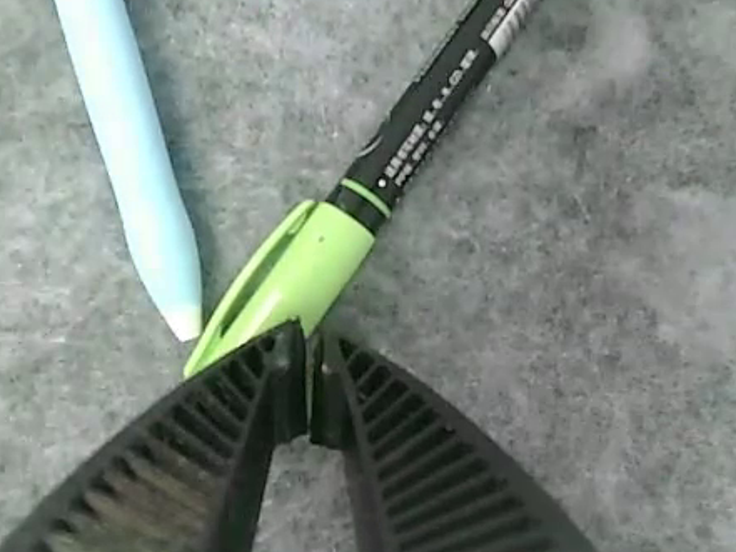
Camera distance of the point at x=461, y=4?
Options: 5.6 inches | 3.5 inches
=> 5.6 inches
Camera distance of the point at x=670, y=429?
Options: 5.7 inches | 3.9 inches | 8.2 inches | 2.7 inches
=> 5.7 inches
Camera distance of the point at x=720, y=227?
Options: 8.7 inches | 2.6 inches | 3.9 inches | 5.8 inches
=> 5.8 inches
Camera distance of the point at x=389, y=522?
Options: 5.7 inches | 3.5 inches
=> 3.5 inches
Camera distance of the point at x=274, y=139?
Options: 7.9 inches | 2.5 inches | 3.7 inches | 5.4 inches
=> 5.4 inches
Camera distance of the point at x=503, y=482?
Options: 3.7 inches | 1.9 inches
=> 3.7 inches
